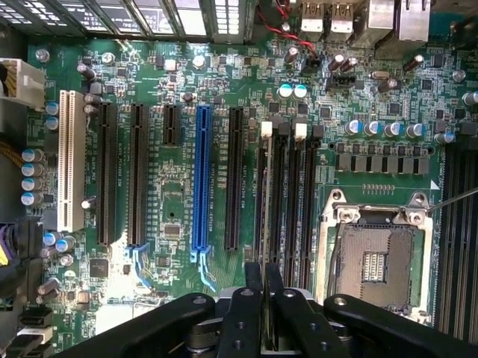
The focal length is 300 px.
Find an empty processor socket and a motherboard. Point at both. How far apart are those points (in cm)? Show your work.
Empty processor socket: pixel (373, 261), depth: about 19.4 cm
Motherboard: pixel (224, 82), depth: about 19.0 cm
Offset in the image plane: about 15.3 cm
Depth offset = 19.4 - 19.0 = 0.4 cm
Total distance = sqrt(offset in the image plane^2 + depth offset^2) = sqrt(15.3^2 + 0.4^2) = 15.3 cm
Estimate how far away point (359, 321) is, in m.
0.09
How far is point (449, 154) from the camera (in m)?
0.19
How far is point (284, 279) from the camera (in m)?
0.19
